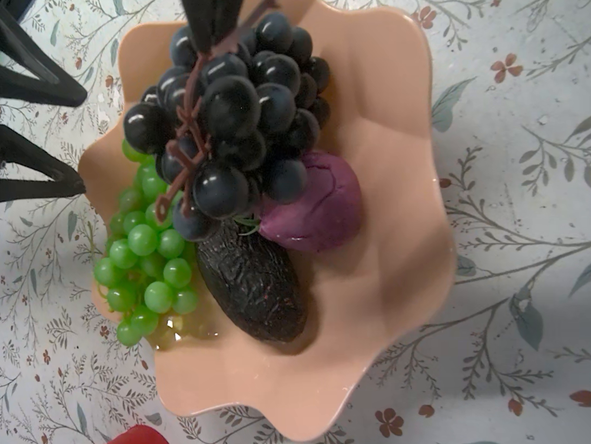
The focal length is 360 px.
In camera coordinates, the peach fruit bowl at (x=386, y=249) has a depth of 19.9 cm.
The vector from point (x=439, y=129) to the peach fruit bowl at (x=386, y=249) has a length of 7.3 cm.
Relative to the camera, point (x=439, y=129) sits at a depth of 22.6 cm.
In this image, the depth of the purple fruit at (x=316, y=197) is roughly 18.9 cm.
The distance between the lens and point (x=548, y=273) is 20.8 cm.
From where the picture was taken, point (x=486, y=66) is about 21.7 cm away.
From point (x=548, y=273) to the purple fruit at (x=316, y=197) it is 11.7 cm.
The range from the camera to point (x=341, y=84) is 20.6 cm.
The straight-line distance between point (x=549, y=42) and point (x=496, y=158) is 5.3 cm.
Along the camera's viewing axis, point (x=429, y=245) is 16.8 cm out.
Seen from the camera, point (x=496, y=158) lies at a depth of 21.6 cm.
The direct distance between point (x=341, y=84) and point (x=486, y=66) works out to 7.4 cm.
